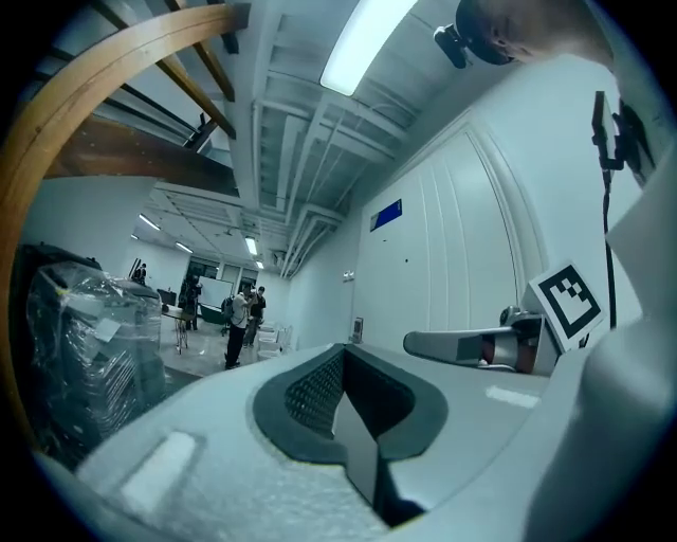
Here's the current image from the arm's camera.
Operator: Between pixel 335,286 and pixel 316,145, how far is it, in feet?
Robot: 4.4 feet
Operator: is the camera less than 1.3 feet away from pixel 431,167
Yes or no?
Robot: no
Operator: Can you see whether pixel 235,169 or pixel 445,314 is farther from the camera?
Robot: pixel 235,169
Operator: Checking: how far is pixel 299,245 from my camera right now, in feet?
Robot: 8.8 feet
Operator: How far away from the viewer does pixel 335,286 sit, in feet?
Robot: 5.3 feet
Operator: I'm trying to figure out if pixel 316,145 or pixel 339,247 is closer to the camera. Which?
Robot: pixel 316,145
